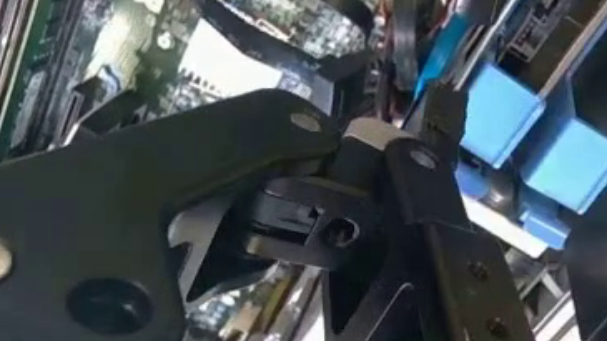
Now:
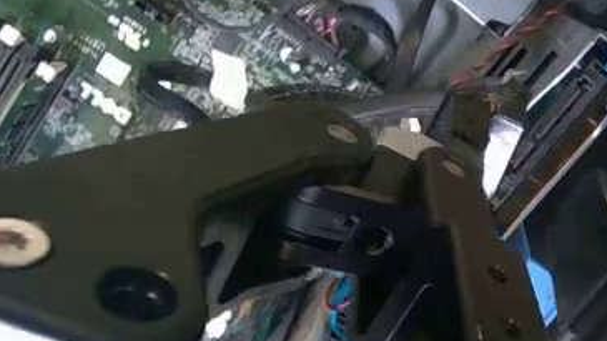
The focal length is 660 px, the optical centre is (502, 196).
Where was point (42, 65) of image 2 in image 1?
out of view
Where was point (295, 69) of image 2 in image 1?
out of view
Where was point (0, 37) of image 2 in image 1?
out of view
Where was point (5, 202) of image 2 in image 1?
on the gripper
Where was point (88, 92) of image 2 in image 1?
out of view
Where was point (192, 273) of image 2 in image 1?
on the gripper
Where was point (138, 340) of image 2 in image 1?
on the gripper
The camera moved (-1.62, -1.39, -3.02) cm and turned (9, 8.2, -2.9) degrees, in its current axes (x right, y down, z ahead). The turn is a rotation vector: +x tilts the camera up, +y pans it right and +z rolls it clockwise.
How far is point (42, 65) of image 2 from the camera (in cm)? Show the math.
Same point in image 1: out of view, so can't triangulate
Estimated depth ≈ 30.0 cm
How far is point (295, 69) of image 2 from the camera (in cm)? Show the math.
Same point in image 1: out of view, so can't triangulate
Estimated depth ≈ 32.6 cm
